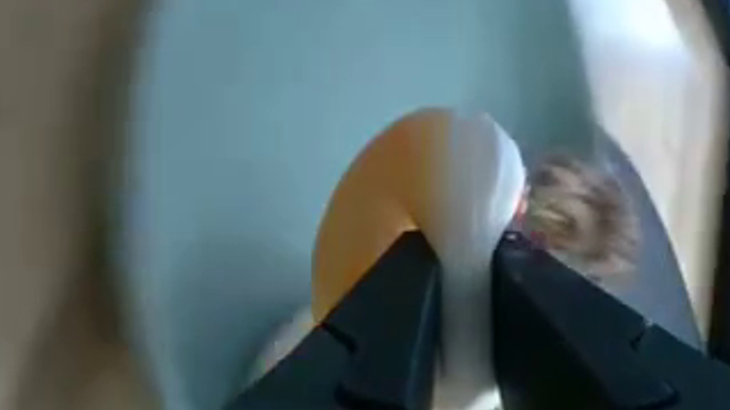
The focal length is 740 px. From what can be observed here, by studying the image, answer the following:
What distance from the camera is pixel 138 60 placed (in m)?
0.134

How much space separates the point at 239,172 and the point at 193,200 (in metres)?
0.013

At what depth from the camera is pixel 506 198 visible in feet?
0.341

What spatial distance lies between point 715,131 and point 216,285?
0.411m

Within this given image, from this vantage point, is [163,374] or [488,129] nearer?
[488,129]

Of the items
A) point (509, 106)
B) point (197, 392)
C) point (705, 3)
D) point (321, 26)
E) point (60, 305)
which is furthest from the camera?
point (705, 3)

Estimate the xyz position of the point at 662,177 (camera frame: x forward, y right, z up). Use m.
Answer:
(0.377, 0.154, 0.014)

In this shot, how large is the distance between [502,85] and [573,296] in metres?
0.161

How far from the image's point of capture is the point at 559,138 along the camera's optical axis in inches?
9.81

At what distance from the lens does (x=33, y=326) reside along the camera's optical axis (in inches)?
4.80

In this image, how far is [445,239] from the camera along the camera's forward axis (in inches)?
3.87

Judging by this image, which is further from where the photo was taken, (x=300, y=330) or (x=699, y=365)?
(x=300, y=330)

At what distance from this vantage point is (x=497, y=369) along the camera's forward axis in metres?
0.098

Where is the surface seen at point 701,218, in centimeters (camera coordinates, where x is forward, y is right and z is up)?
(44.0, 20.3, -0.8)

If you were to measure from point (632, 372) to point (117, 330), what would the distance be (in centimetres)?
9.6

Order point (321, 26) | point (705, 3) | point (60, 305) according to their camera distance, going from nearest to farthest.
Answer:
point (60, 305) < point (321, 26) < point (705, 3)

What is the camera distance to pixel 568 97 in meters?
0.248

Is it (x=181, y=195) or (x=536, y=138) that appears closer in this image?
(x=181, y=195)

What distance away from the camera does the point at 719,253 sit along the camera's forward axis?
0.474 m

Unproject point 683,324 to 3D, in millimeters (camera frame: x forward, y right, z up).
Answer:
(399, 172, -64)

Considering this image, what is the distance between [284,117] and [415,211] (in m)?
0.066

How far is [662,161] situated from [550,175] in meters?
0.179

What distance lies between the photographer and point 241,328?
155 mm
